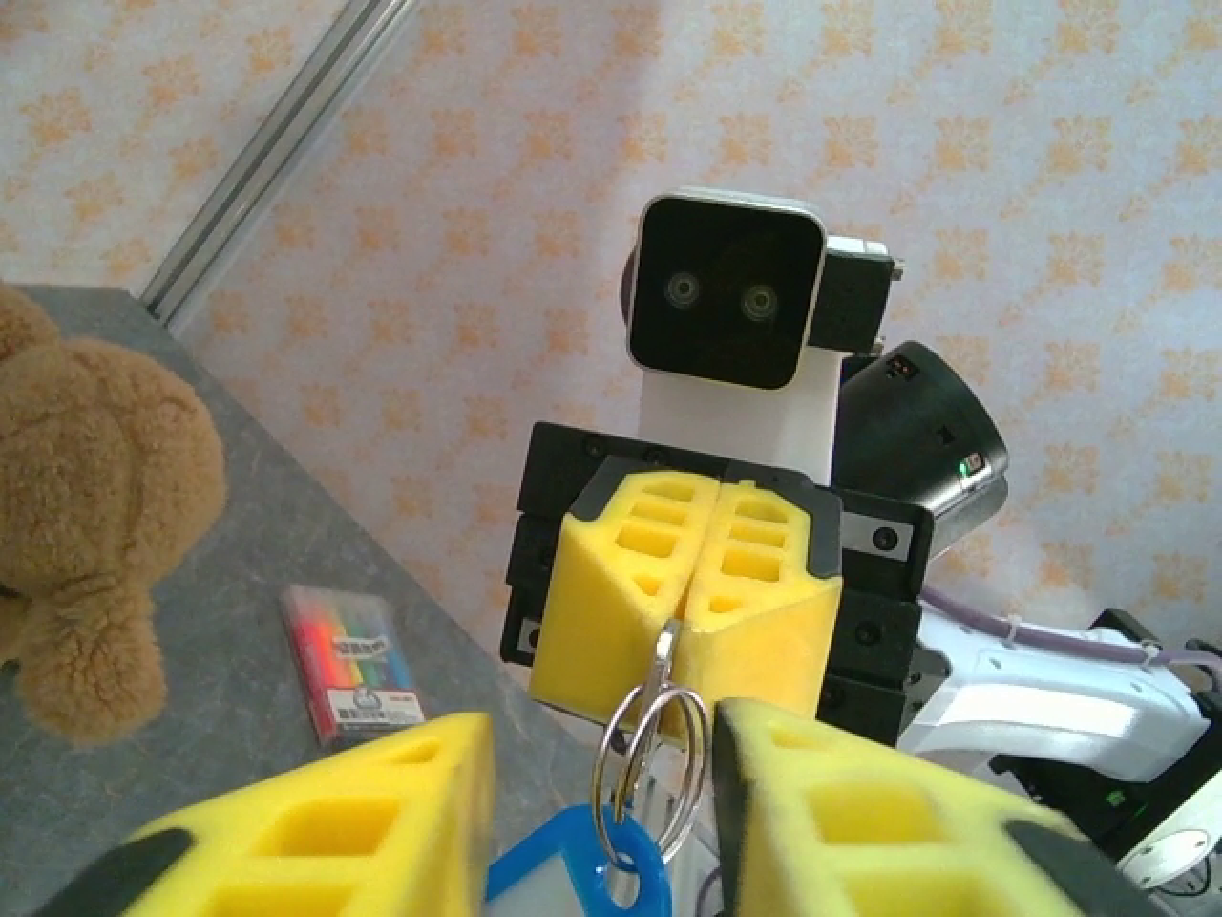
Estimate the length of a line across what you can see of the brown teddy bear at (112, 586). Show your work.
Actual size ~ 17.0 cm
Opposite edges: (112, 344), (112, 738)
Size in the image = 738 - 344 = 394 px
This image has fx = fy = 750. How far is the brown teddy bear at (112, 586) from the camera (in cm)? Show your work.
Distance from the camera = focal length * actual size / size in the image = 750 * 17.0 / 394 = 32.4 cm
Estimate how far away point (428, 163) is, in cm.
74.3
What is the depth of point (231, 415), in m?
0.740
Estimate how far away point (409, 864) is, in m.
0.058
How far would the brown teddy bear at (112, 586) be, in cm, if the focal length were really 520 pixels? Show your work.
Distance from the camera = focal length * actual size / size in the image = 520 * 17.0 / 394 = 22.4 cm
